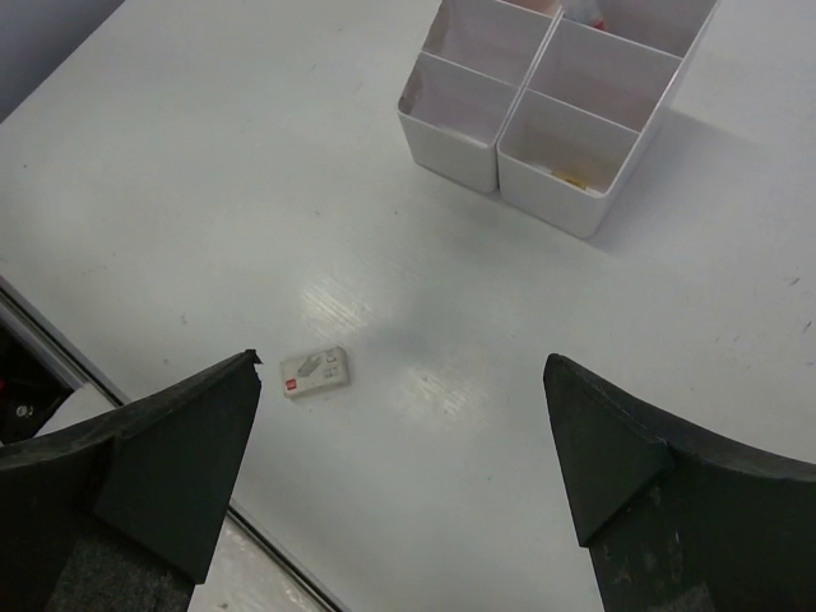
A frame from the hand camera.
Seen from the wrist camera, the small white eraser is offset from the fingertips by eight centimetres to the left.
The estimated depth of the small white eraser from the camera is forty-one centimetres.
